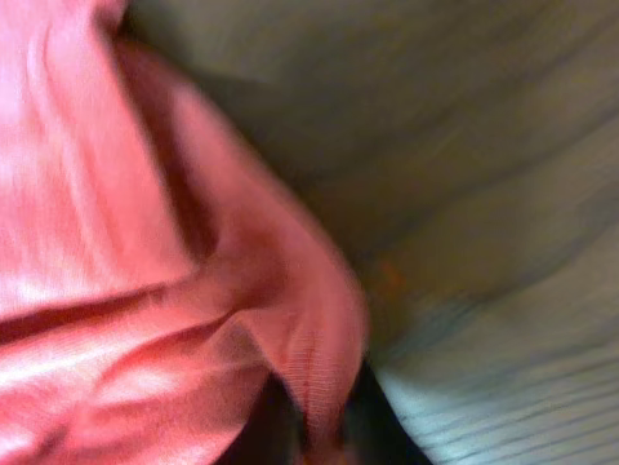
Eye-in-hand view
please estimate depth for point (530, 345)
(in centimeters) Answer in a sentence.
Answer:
In this image, the depth of point (530, 345) is roughly 9.9 centimeters.
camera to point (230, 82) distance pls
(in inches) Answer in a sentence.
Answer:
The z-distance from the camera to point (230, 82) is 4.0 inches.
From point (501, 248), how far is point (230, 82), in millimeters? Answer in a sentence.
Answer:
In the real scene, point (501, 248) and point (230, 82) are separated by 76 millimeters, point to point.
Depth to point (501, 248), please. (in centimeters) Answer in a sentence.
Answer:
Point (501, 248) has a depth from the camera of 9.8 centimeters.
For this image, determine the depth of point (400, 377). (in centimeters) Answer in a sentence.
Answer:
The distance from the camera to point (400, 377) is 10.5 centimeters.
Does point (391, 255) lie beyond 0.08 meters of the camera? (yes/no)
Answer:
yes
